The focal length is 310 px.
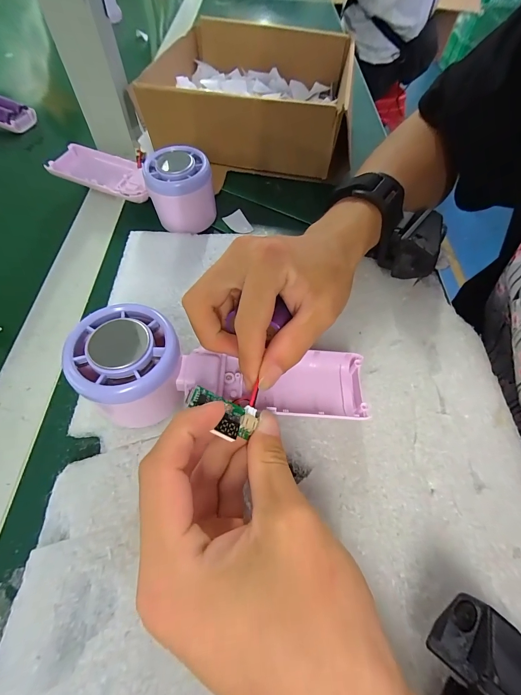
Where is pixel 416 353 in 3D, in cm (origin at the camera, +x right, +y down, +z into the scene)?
(11.2, 0.4, 22.6)

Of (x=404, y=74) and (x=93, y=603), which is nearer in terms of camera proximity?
(x=93, y=603)

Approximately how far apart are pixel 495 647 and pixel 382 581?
1.96 inches

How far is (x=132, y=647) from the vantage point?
15.0 centimetres

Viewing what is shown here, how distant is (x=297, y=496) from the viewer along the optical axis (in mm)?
127

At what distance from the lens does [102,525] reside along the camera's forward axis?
0.171m

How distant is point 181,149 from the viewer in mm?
263

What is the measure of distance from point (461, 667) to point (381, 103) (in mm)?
1355

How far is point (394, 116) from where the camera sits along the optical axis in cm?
108.5

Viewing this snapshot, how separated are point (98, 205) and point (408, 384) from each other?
0.319 meters

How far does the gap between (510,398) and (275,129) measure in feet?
1.061

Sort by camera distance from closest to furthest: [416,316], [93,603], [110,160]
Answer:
1. [93,603]
2. [416,316]
3. [110,160]

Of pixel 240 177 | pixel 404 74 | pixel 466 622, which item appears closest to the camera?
pixel 466 622

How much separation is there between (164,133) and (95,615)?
385 mm

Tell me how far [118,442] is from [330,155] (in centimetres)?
32.0

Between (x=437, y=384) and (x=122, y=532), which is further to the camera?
(x=437, y=384)

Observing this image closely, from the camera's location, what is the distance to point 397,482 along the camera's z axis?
18.7 centimetres

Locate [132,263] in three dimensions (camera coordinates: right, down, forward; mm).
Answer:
(-106, -70, 256)

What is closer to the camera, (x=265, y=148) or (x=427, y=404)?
(x=427, y=404)

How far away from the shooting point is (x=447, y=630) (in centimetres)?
13.8

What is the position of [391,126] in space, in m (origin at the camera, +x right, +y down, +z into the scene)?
(0.481, -0.811, 1.102)

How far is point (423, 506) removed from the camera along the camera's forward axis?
0.181m

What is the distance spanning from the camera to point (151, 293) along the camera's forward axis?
0.244 metres
